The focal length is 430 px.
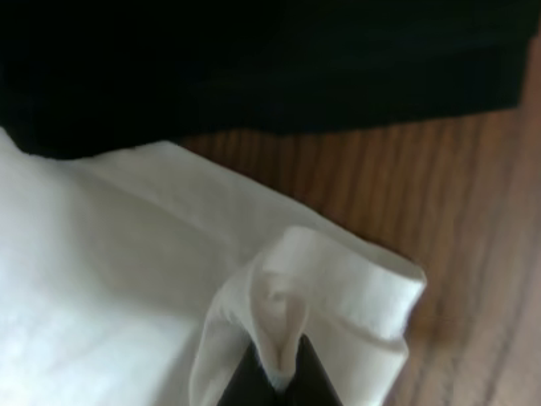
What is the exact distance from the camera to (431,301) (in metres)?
0.111

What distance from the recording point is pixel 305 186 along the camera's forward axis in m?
0.118

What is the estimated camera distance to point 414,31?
0.331 ft

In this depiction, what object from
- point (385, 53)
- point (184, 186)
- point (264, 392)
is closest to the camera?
point (264, 392)

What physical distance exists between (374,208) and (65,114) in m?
0.093

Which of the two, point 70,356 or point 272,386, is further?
point 70,356

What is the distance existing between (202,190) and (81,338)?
0.217ft

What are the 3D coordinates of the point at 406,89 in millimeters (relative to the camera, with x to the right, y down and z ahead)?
(33, -28, 105)

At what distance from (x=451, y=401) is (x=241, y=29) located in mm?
112

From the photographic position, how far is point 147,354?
0.135 meters

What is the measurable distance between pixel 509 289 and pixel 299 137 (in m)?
0.067

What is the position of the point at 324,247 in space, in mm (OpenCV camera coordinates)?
(15, 12, 116)

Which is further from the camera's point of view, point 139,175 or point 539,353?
point 139,175

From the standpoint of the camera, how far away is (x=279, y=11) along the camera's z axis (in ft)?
0.360

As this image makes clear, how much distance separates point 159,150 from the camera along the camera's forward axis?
12.9 centimetres

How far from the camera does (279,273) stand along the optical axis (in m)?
0.118

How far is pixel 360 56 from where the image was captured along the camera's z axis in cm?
10.5

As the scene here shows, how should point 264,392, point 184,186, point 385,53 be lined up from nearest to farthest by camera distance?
point 264,392
point 385,53
point 184,186

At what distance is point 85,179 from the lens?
137 mm

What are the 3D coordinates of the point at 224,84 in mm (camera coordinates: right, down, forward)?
(-12, -32, 115)

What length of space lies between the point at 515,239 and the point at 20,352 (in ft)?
0.524

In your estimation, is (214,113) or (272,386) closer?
(272,386)

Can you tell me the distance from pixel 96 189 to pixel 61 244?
2.2 centimetres
